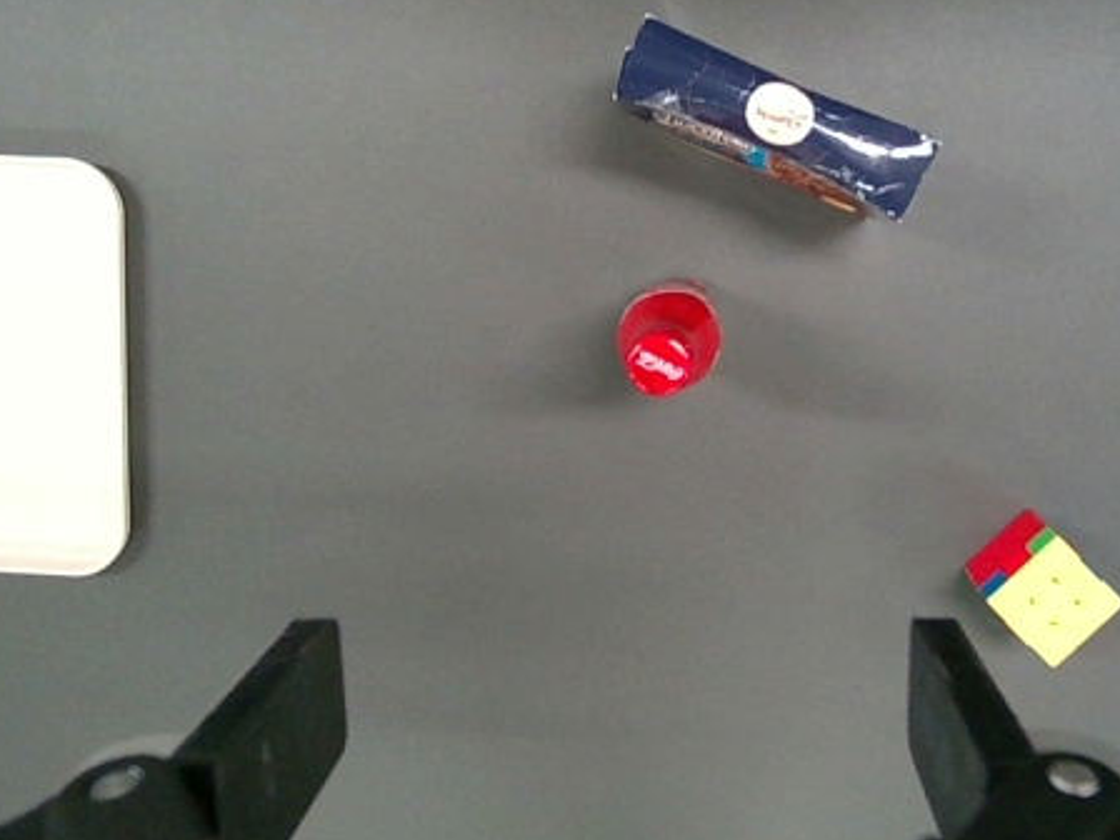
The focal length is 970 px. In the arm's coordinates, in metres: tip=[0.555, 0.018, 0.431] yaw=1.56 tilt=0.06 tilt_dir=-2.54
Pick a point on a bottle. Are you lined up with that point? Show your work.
Bottle: pixel (668, 336)
Where the gripper would land: (678, 382)
Offset right in the picture ≈ -0.004 m
Offset up in the picture ≈ 0.020 m
Picture right, in the arm's axes = (cos(yaw), sin(yaw)) = (cos(1.56), sin(1.56)) = (0.011, 1.000)
Picture up, in the arm's axes = (-sin(yaw), cos(yaw)) = (-1.000, 0.011)
Move = offset right · picture right + offset up · picture up = -0.004 · (0.011, 1.000) + 0.020 · (-1.000, 0.011) = (-0.020, -0.004) m
New position = tip + move = (0.555, 0.018) + (-0.020, -0.004) = (0.535, 0.014) m
Distance to move = √((-0.020)² + (-0.004)²) = 0.02040 m
Lined up (within 0.02 m)? 0.02040 ≥ 0.02, so no
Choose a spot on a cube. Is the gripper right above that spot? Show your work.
Cube: pixel (1028, 573)
Where the gripper would land: (678, 382)
Offset right in the picture ≈ 0.189 m
Offset up in the picture ≈ -0.132 m
Picture right, in the arm's axes = (cos(yaw), sin(yaw)) = (cos(1.56), sin(1.56)) = (0.011, 1.000)
Picture up, in the arm's axes = (-sin(yaw), cos(yaw)) = (-1.000, 0.011)
Move = offset right · picture right + offset up · picture up = 0.189 · (0.011, 1.000) + (-0.132) · (-1.000, 0.011) = (0.134, 0.188) m
New position = tip + move = (0.555, 0.018) + (0.134, 0.188) = (0.689, 0.206) m
Distance to move = √(0.134² + 0.188²) = 0.231 m
Lined up (within 0.02 m)? 0.231 ≥ 0.02, so no
